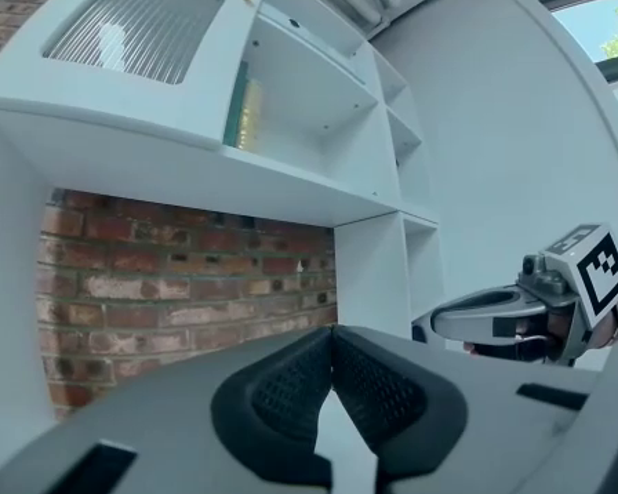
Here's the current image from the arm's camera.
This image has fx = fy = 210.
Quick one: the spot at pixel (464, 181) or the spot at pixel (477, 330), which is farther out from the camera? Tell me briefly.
The spot at pixel (464, 181) is deeper.
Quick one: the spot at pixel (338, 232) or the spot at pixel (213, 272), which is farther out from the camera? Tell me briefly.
The spot at pixel (338, 232) is deeper.
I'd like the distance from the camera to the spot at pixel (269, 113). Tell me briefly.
Maybe 22.1 in.
